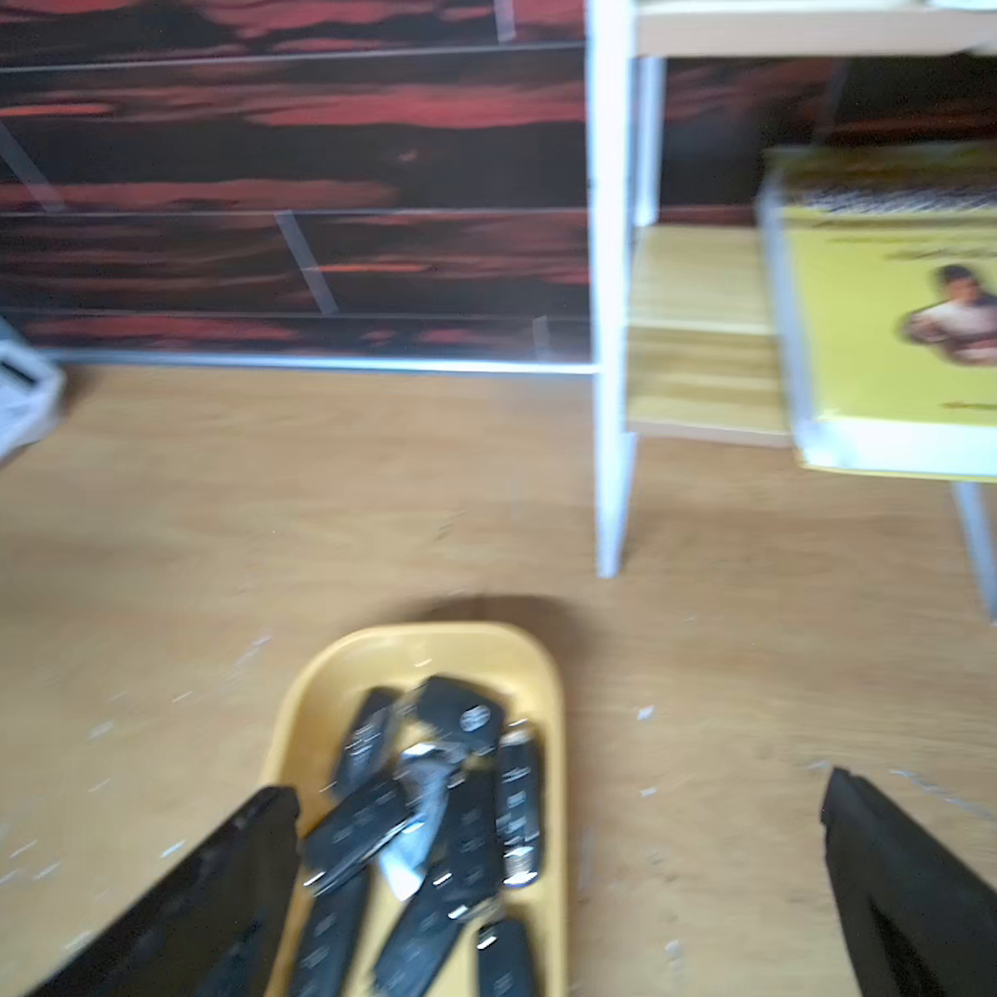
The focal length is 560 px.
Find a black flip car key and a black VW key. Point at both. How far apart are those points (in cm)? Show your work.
Black flip car key: pixel (518, 763), depth: about 35.1 cm
Black VW key: pixel (458, 711), depth: about 37.6 cm
Offset across the image: about 4.7 cm
Depth offset = 37.6 - 35.1 = 2.5 cm
Distance = sqrt(offset across the image^2 + depth offset^2) = sqrt(4.7^2 + 2.5^2) = 5.3 cm
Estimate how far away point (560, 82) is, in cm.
41.1
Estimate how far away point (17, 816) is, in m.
0.372
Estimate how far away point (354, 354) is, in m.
0.641
